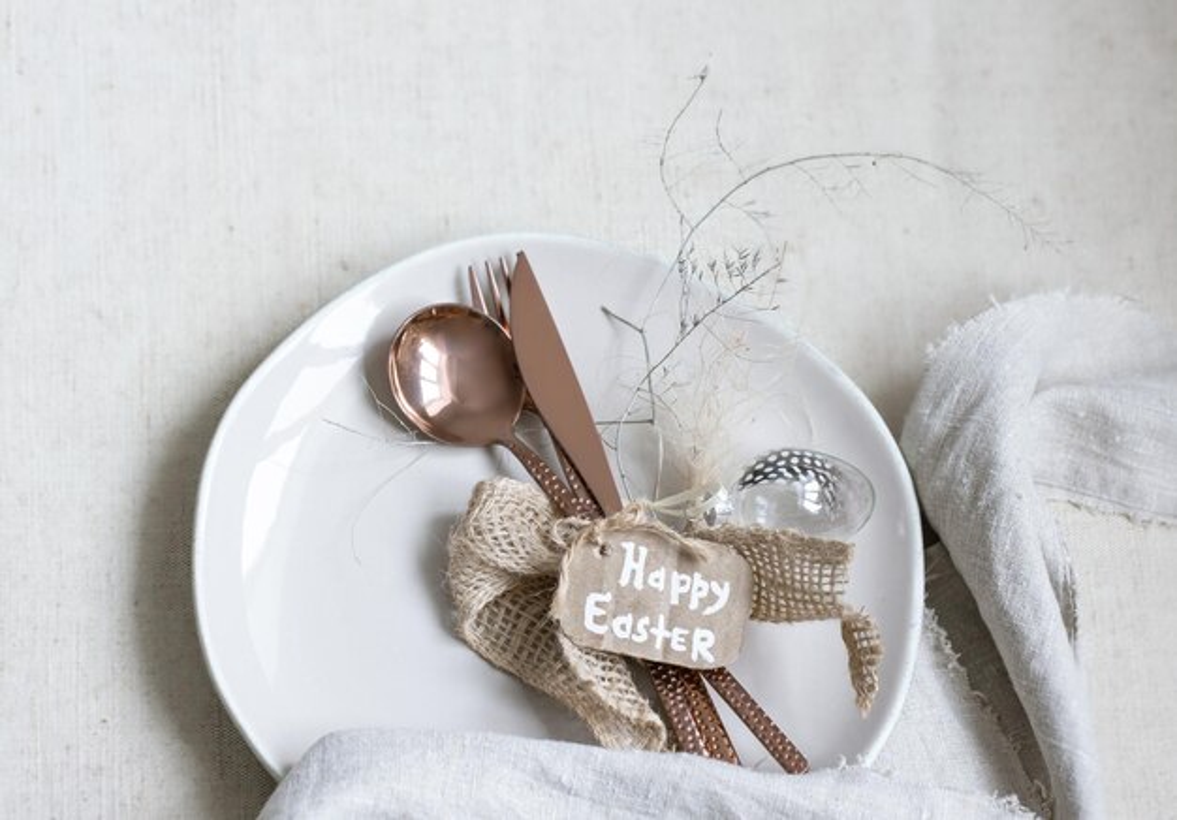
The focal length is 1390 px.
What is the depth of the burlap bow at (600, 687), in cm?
60.6
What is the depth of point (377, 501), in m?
0.635
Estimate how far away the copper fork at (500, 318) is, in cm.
66.1
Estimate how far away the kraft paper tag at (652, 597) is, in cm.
60.4
